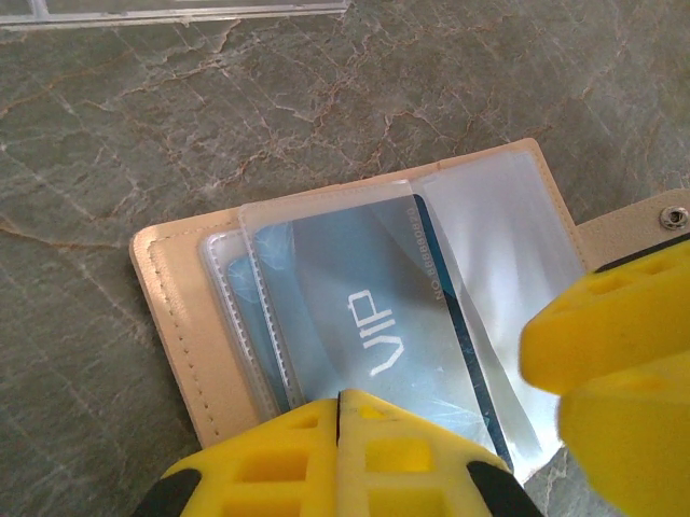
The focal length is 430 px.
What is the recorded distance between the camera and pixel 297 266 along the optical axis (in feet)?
0.34

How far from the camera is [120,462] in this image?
8.4 cm

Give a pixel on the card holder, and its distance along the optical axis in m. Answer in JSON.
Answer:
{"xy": [174, 312], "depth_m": 0.092}

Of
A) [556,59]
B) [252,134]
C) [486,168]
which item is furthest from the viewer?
[556,59]

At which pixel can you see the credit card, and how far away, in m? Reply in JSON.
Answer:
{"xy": [367, 323], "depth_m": 0.109}

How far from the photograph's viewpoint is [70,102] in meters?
0.10

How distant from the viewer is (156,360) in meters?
0.09

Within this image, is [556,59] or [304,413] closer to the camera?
[304,413]

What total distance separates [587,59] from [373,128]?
0.18 m

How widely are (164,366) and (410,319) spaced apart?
0.206 ft

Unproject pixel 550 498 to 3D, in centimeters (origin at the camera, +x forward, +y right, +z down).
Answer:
(13.5, 6.8, 7.7)

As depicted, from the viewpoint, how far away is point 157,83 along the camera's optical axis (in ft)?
0.36

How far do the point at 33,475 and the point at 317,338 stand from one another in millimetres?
60

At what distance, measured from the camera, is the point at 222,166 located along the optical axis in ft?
0.37

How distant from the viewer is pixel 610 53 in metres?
0.26

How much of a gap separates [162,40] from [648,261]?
14.4 centimetres

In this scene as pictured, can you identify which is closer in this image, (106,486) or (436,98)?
(106,486)

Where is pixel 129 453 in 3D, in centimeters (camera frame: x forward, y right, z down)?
(8.5, -4.2, 3.9)

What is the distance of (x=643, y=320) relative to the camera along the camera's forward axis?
101 millimetres
